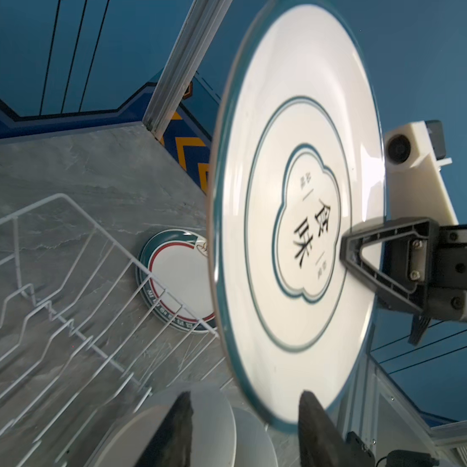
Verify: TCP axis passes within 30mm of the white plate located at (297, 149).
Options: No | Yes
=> No
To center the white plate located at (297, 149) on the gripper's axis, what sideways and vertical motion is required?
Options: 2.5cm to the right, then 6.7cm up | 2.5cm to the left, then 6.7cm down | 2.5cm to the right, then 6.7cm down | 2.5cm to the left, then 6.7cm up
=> 2.5cm to the right, then 6.7cm up
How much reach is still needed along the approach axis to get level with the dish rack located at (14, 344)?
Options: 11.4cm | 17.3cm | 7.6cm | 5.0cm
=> 17.3cm
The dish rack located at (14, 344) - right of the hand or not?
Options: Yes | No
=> No
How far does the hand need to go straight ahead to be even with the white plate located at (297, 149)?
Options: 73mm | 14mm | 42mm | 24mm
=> 73mm
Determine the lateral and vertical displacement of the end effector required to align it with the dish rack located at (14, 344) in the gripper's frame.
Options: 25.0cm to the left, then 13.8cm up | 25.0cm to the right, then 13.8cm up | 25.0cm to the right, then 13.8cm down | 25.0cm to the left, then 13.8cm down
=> 25.0cm to the left, then 13.8cm down
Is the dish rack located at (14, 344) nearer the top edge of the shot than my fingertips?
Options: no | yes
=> yes
